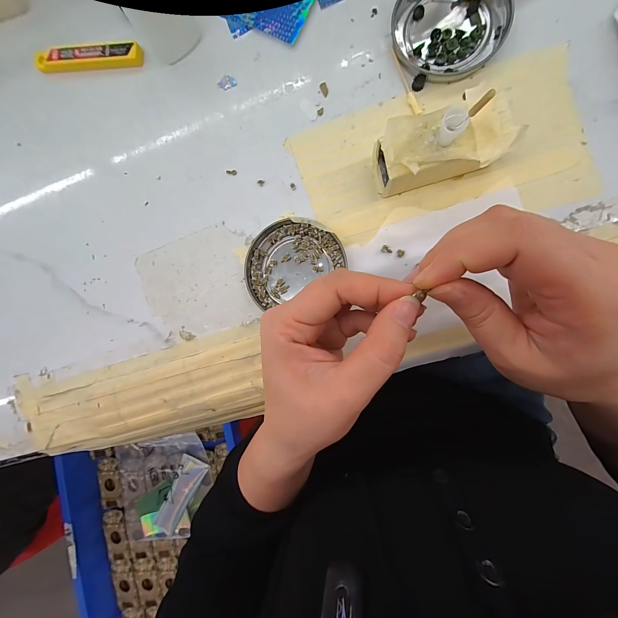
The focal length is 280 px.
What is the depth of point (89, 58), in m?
0.238
